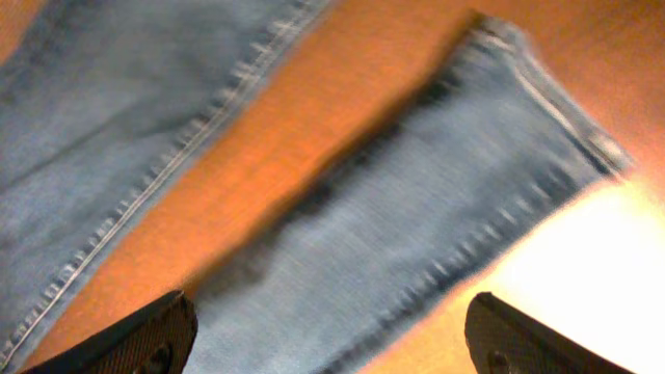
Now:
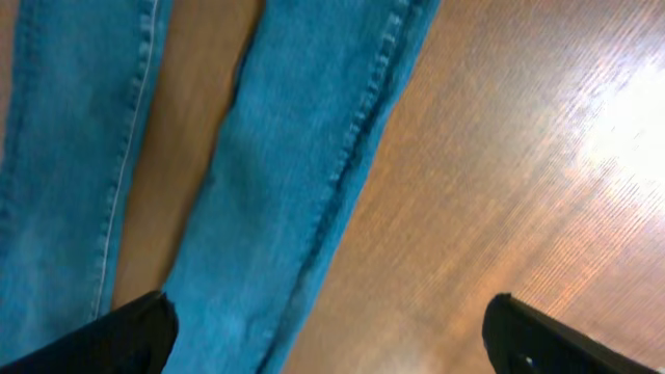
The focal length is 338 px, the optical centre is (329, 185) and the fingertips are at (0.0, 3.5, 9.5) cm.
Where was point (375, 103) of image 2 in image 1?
[462, 267]
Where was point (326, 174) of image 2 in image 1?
[378, 308]
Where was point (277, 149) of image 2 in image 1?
[340, 266]
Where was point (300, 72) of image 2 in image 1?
[404, 208]
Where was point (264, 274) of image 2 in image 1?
out of view
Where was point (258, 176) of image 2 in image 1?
[307, 285]
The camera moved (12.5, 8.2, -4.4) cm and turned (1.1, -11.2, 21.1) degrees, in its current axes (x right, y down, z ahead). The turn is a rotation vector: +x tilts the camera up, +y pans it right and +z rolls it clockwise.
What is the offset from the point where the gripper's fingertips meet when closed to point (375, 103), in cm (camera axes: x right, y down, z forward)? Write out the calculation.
Same point in image 1: (462, 267)
Lens distortion: small
Corrected for the turn = (462, 267) rotated by (-1.1, 11.2, -21.1) degrees = (571, 211)
Disparity in x = 571 - 375 = 196 px
Pixels from centre = 571 - 329 = 242 px
Depth = (focal length * move right - pixels from centre * move ahead) / disparity = (338 * 12.5 - 242 * (-4.4)) / 196 = (4225 - (-1064.8)) / 196 = 5289.8 / 196 = 27.0 cm
Right of the camera = (x - centre x) * depth / focal length = (375 - 329) * 27.0 / 338 = 3.7 cm
Down from the camera = (y - centre y) * depth / focal length = (103 - 185) * 27.0 / 338 = -6.6 cm
From the fingertips = (right, down, depth) - fingertips = (3.7, -6.6, 27.0) - (0.0, 3.5, 9.5) = (3.7, -10.1, 17.5) cm
Between the fingers? no
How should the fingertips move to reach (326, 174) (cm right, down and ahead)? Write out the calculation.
Same point in image 1: (378, 308)
Lens distortion: small
Corrected for the turn = (378, 308) rotated by (-1.1, 11.2, -21.1) degrees = (494, 283)
Disparity in x = 494 - 326 = 168 px
Pixels from centre = 494 - 329 = 165 px
Depth = (focal length * move right - pixels from centre * move ahead) / disparity = (338 * 12.5 - 165 * (-4.4)) / 168 = (4225 - (-726)) / 168 = 4951 / 168 = 29.5 cm
Right of the camera = (x - centre x) * depth / focal length = (326 - 329) * 29.5 / 338 = -0.3 cm
Down from the camera = (y - centre y) * depth / focal length = (174 - 185) * 29.5 / 338 = -1.0 cm
From the fingertips = (right, down, depth) - fingertips = (-0.3, -1.0, 29.5) - (0.0, 3.5, 9.5) = (-0.3, -4.5, 20.0) cm
Between the fingers? no
